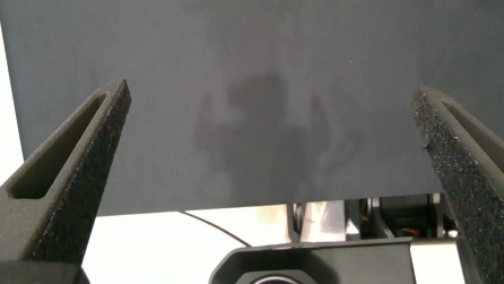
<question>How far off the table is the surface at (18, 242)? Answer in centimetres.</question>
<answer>~30.7 centimeters.</answer>
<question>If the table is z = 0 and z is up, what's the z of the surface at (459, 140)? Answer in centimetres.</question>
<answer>~27.0 centimeters.</answer>
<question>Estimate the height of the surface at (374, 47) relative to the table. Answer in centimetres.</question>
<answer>~0.0 centimeters.</answer>
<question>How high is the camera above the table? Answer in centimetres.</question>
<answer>~36.8 centimeters.</answer>
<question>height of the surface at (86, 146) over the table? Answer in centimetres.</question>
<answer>~28.1 centimeters.</answer>
